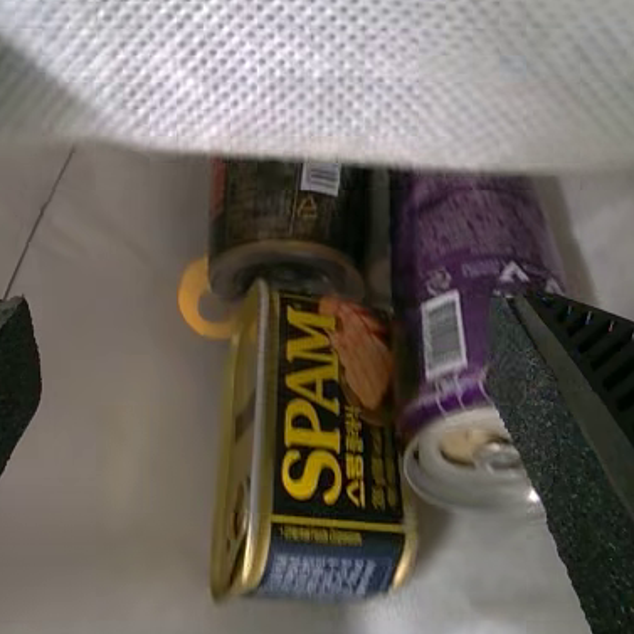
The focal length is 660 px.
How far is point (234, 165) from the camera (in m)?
0.255
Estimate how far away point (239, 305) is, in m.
0.248
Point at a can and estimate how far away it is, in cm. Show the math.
Position in the image: (313, 515)
Edge pixels: (312, 597), (317, 296)
Size in pixels = √((317 - 312)² + (597 - 296)²) = 301 px
Actual size ≈ 9.2 cm
Distance from the camera = focal length × actual size / size in pixels = 660 × 9.2 / 301 = 20.2 cm
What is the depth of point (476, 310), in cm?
19.6
